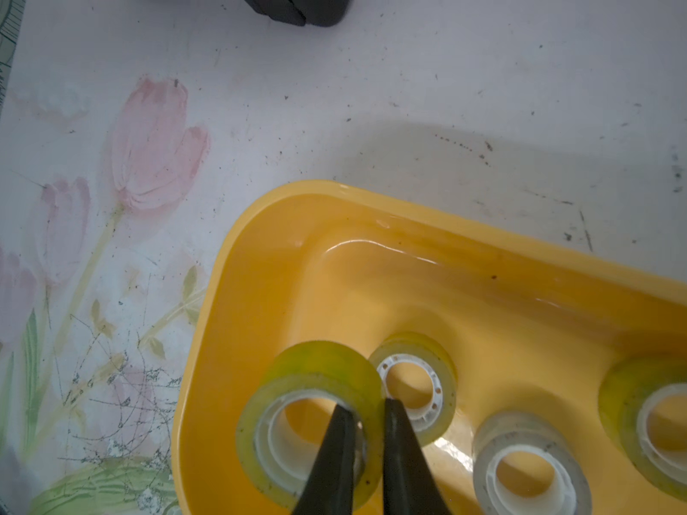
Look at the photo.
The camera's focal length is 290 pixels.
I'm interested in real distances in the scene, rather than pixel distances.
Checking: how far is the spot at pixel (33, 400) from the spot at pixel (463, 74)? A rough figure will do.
around 18 inches
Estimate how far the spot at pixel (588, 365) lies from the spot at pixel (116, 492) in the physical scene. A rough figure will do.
around 14 inches
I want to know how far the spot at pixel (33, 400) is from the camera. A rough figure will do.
around 12 inches
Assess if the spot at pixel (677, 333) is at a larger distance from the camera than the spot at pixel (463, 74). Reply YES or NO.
NO
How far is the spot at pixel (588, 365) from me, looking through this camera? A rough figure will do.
around 5 inches
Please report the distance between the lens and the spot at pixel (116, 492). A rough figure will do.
around 10 inches
